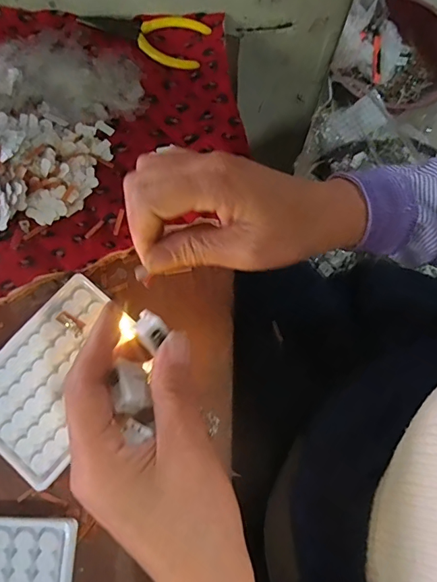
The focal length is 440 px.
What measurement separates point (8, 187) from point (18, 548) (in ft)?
0.863

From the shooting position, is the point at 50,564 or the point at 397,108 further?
the point at 397,108

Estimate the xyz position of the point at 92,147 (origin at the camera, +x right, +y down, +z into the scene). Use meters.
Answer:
(-0.108, -0.123, 0.378)

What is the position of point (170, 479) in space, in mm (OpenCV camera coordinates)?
(-22, 85, 200)

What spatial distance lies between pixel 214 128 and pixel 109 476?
0.968 feet

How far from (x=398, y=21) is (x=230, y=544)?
1477 millimetres

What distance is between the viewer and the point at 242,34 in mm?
435

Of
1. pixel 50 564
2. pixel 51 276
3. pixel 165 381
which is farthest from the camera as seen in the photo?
pixel 51 276

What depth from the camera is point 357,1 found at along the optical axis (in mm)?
1211

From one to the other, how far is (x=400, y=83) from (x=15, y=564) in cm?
141.7

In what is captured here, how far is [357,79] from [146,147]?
3.675ft

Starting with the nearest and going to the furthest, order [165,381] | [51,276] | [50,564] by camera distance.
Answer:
1. [165,381]
2. [50,564]
3. [51,276]

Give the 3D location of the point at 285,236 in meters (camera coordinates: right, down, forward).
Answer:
(0.039, -0.032, 0.256)

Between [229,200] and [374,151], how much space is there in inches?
31.24

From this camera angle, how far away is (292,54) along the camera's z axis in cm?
46.0

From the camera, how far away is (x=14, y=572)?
0.288 m

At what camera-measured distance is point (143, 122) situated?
388 mm

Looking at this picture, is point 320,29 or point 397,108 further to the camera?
point 397,108

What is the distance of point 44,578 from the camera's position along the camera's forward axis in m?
0.288

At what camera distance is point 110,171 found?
1.235 feet

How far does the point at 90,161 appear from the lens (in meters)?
0.375

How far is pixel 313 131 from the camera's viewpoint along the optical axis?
3.827ft
